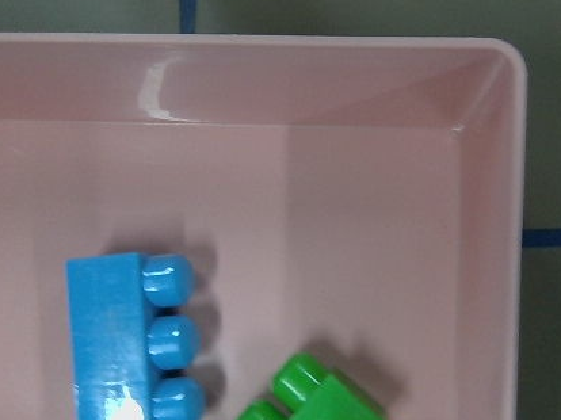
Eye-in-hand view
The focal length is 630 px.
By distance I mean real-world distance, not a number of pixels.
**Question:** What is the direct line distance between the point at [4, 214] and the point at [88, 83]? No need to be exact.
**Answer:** ~0.11m

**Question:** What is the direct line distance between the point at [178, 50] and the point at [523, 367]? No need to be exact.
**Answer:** ~0.23m

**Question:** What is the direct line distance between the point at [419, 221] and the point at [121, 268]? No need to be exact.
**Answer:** ~0.16m

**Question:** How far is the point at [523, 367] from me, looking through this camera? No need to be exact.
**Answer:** ~0.32m

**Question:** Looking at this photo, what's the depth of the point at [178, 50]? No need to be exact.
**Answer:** ~0.26m

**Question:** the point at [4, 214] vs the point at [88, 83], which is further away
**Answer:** The point at [4, 214]

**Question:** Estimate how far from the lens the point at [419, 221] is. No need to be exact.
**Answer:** ~0.33m

